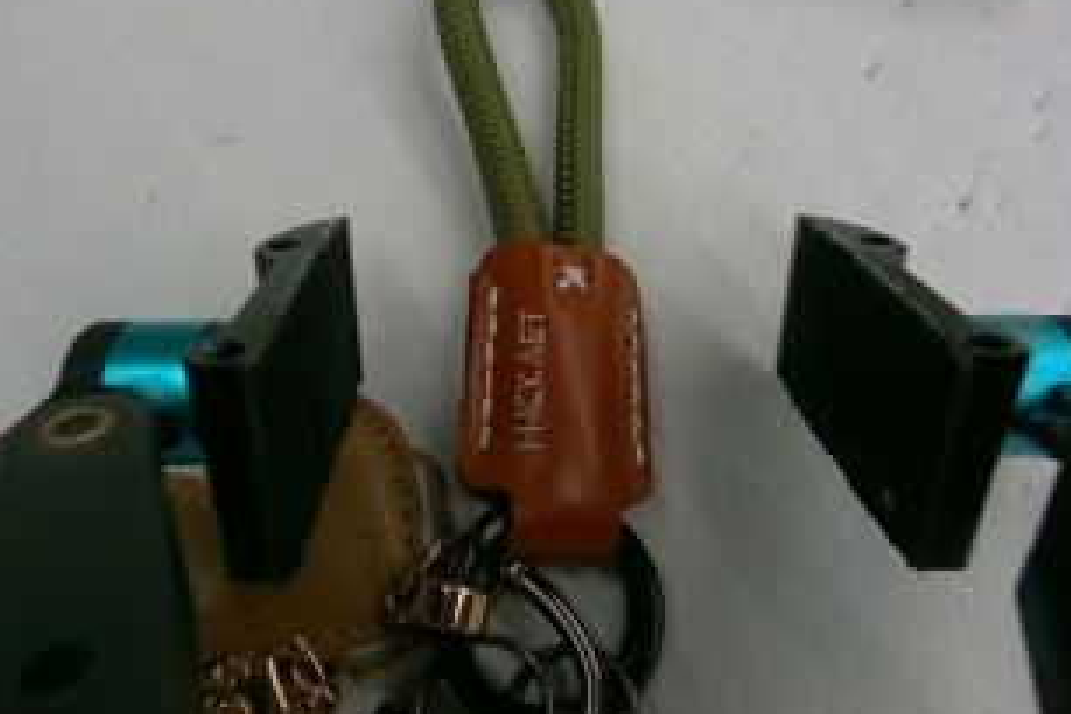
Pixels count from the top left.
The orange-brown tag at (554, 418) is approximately 2 centimeters in width.
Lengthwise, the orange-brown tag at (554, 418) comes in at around 4 centimeters.
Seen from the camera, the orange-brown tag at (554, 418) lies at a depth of 9 centimeters.
